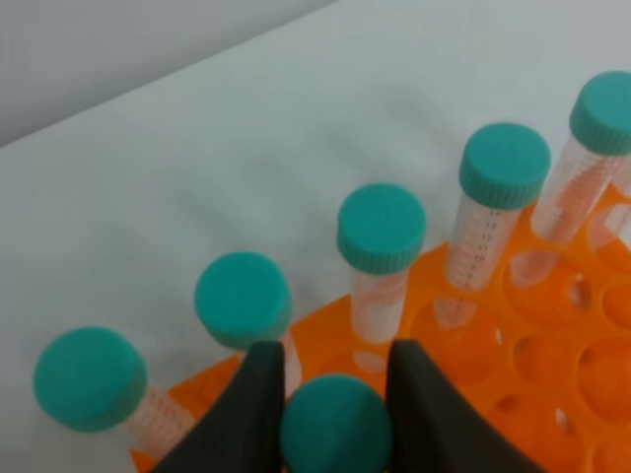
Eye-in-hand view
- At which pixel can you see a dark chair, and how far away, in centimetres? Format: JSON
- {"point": null, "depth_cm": null}
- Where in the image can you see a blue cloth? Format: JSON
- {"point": null}
